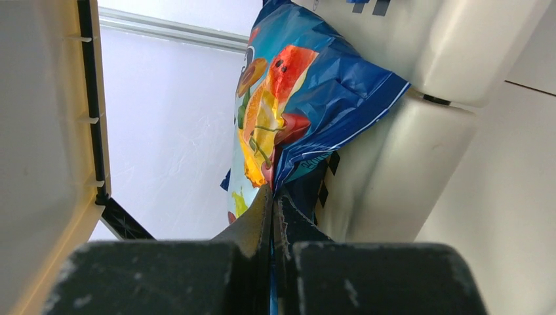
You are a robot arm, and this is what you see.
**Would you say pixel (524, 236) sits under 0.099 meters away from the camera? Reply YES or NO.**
NO

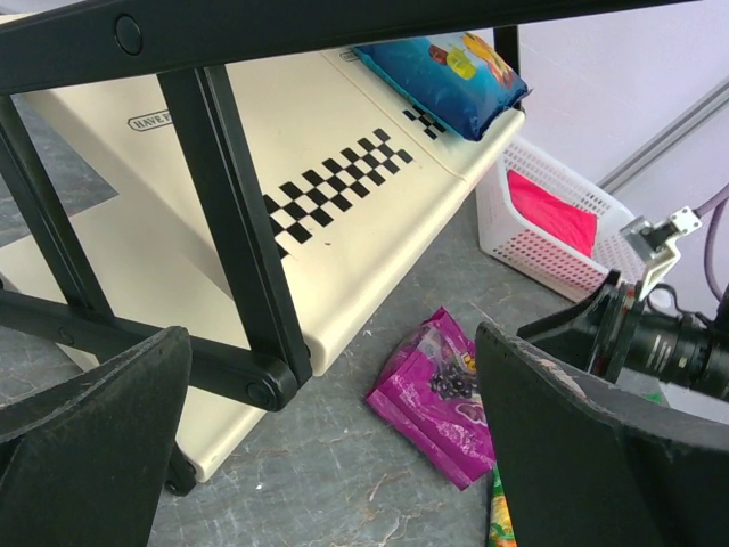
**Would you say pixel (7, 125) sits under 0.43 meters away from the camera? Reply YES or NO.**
YES

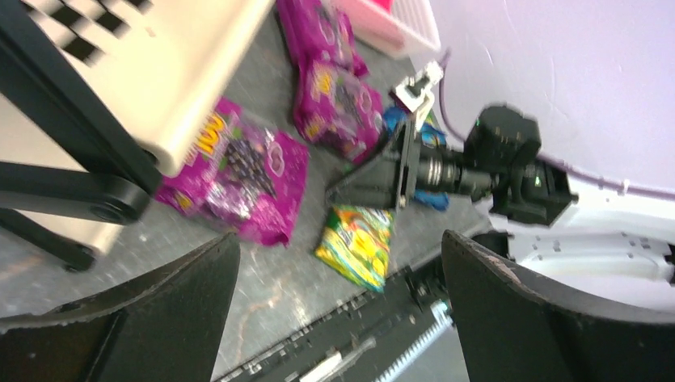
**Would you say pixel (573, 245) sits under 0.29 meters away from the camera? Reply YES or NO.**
NO

